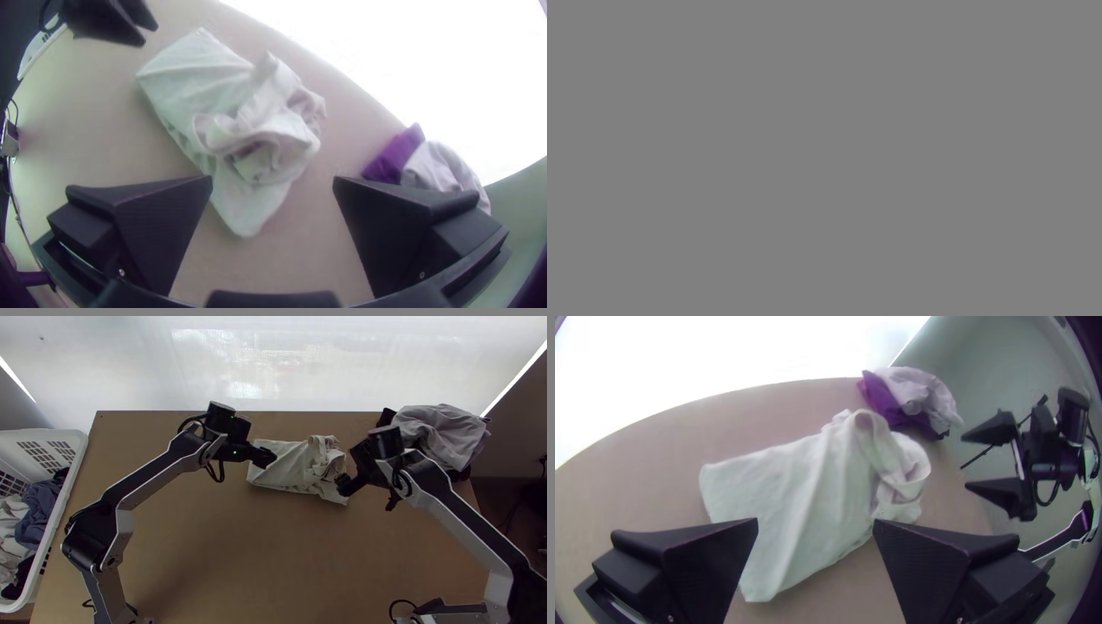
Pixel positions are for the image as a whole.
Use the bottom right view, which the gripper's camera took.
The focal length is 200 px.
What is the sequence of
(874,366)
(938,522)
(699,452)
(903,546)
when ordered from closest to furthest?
(903,546) < (699,452) < (938,522) < (874,366)

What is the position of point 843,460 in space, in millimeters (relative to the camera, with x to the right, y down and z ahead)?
(32, -15, 218)

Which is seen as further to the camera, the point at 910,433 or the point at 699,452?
the point at 910,433

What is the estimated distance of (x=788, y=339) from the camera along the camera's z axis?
47.1 centimetres

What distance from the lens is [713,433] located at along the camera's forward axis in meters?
0.244

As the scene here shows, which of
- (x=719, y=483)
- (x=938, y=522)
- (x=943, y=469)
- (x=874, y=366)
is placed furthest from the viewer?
(x=874, y=366)

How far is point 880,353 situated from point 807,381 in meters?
0.574

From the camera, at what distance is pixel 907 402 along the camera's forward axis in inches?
14.91

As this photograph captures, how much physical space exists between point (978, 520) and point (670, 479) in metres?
0.770

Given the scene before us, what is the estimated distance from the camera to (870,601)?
0.715 ft

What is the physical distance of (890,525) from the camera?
0.089 metres

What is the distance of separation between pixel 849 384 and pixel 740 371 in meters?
0.301

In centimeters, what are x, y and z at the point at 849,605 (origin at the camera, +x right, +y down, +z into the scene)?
(4.3, 16.6, 20.7)

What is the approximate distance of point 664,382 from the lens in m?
0.334

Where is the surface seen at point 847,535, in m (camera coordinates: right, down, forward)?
(0.037, 0.069, 0.211)

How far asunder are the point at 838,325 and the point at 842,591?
704mm

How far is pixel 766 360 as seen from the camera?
1.626 ft

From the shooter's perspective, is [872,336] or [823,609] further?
[872,336]

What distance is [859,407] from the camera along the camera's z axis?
42.2 centimetres

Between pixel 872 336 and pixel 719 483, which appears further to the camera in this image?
pixel 872 336

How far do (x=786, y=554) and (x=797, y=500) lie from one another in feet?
0.179

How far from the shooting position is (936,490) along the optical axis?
0.400 m

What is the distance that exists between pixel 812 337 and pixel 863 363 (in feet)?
1.055
